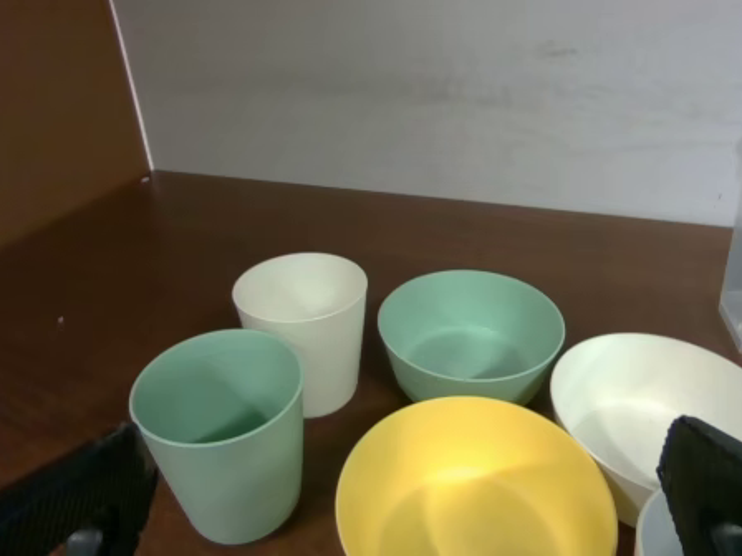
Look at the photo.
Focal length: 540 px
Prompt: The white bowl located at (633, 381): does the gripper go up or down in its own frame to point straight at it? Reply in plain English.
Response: The gripper should go down.

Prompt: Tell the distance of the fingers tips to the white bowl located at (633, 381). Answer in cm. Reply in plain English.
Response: It measures 28.7 cm.

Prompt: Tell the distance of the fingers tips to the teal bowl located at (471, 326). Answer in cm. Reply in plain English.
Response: It measures 31.7 cm.

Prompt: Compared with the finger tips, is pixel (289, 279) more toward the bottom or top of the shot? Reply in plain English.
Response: Pixel (289, 279) is nearer the top of the shot than the finger tips.

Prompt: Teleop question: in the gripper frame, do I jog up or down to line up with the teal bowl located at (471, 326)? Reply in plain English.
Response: Move down.

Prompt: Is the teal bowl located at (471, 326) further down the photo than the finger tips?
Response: No.

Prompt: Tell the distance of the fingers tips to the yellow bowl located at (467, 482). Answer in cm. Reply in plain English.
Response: It measures 21.2 cm.

